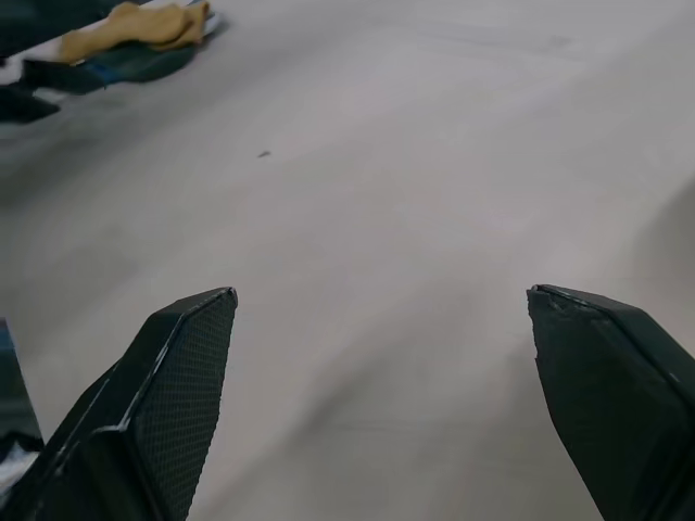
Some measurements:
The actual distance between the spot at pixel [153, 64] and the spot at pixel [368, 373] is close to 42.6 centimeters.
The spot at pixel [565, 294] sits deeper in the scene than the spot at pixel [672, 377], by 2.4 centimeters.
Between the spot at pixel [427, 369] and the spot at pixel [662, 346], the more distant from the lens is the spot at pixel [427, 369].
